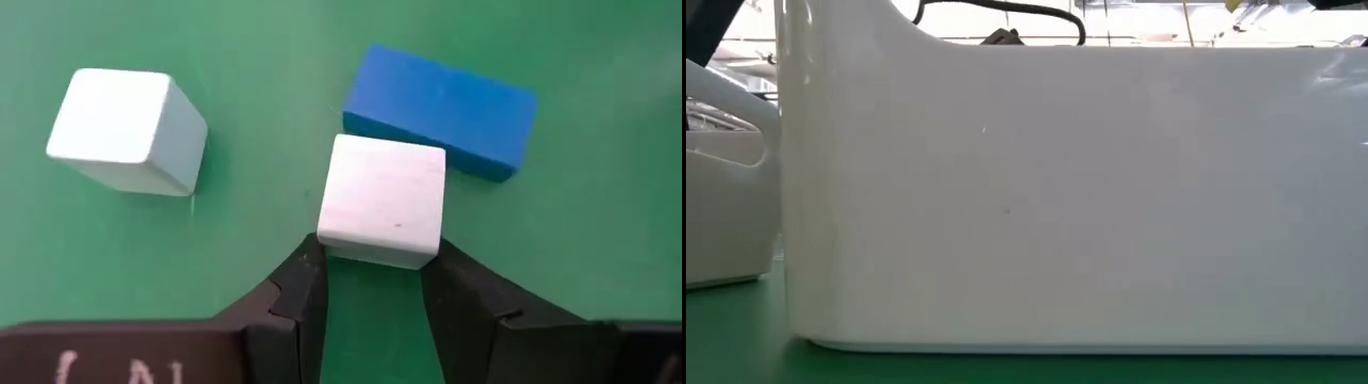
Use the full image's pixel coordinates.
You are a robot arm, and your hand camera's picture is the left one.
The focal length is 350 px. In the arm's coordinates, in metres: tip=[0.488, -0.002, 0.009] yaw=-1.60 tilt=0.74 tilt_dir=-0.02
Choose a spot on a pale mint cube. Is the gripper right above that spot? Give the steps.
Pale mint cube: pixel (382, 200)
Where the gripper would land: (375, 255)
Gap right in the image ≈ 0.001 m
Gap up in the image ≈ 0.009 m
Image right, in the arm's axes = (cos(yaw), sin(yaw)) = (cos(-1.60), sin(-1.60)) = (-0.029, -1.000)
Image up, in the arm's axes = (-sin(yaw), cos(yaw)) = (1.000, -0.029)
Move = gap right · image right + gap up · image up = 0.001 · (-0.029, -1.000) + 0.009 · (1.000, -0.029) = (0.009, -0.001) m
Goal = tip + move = (0.488, -0.002) + (0.009, -0.001) = (0.497, -0.003) m
Distance to move = √(0.009² + (-0.001)²) = 0.009 m
Lined up (within 0.02 m)? 0.009 < 0.02, so yes
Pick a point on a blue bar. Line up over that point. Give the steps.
Blue bar: pixel (439, 110)
Where the gripper would land: (375, 255)
Gap right in the image ≈ 0.022 m
Gap up in the image ≈ 0.044 m
Image right, in the arm's axes = (cos(yaw), sin(yaw)) = (cos(-1.60), sin(-1.60)) = (-0.029, -1.000)
Image up, in the arm's axes = (-sin(yaw), cos(yaw)) = (1.000, -0.029)
Move = gap right · image right + gap up · image up = 0.022 · (-0.029, -1.000) + 0.044 · (1.000, -0.029) = (0.043, -0.023) m
Goal = tip + move = (0.488, -0.002) + (0.043, -0.023) = (0.531, -0.025) m
Distance to move = √(0.043² + (-0.023)²) = 0.049 m
Lined up before moving (within 0.02 m)? 0.049 ≥ 0.02, so no
